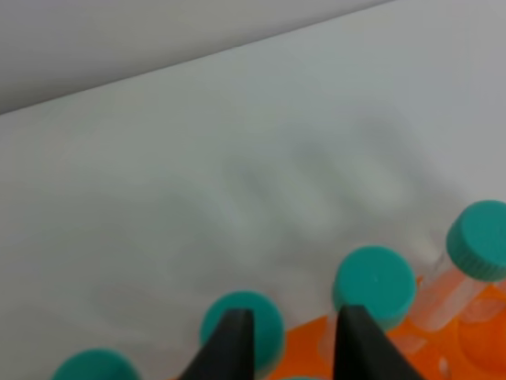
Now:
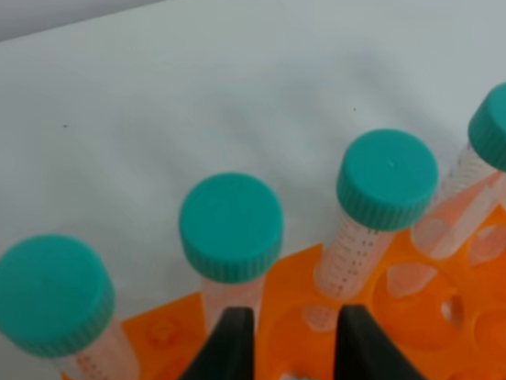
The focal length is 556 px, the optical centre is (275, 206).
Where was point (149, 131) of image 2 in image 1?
[179, 186]
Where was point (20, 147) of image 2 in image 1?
[65, 202]
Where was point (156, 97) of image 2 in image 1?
[185, 153]
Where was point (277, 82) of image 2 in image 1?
[294, 137]
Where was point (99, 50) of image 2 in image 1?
[134, 110]
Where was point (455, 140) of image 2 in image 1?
[460, 192]
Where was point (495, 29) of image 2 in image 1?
[501, 81]
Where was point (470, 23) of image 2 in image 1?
[477, 75]
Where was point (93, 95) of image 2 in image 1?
[129, 153]
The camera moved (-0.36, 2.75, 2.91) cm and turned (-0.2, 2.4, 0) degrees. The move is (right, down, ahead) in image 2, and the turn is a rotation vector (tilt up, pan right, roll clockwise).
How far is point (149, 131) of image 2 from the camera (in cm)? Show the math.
Match in image 1: (179, 186)
Lens distortion: small
Without the rotation = (179, 186) rotated by (0.2, -2.4, 0) degrees = (155, 184)
Shift in y = 184 - 131 = 53 px
Pixels from centre = 184 - 206 = -22 px
Depth = (focal length * move down - pixels from centre * move ahead) / shift = (556 * 2.75 - (-22) * 2.91) / 53 = (1529 - (-64.02)) / 53 = 1593.02 / 53 = 30.1 cm
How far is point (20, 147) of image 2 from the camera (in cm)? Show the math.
Match in image 1: (65, 202)
Lens distortion: small
Without the rotation = (65, 202) rotated by (0.2, -2.4, 0) degrees = (38, 200)
Shift in y = 200 - 147 = 53 px
Pixels from centre = 200 - 206 = -6 px
Depth = (focal length * move down - pixels from centre * move ahead) / shift = (556 * 2.75 - (-6) * 2.91) / 53 = (1529 - (-17.46)) / 53 = 1546.46 / 53 = 29.2 cm
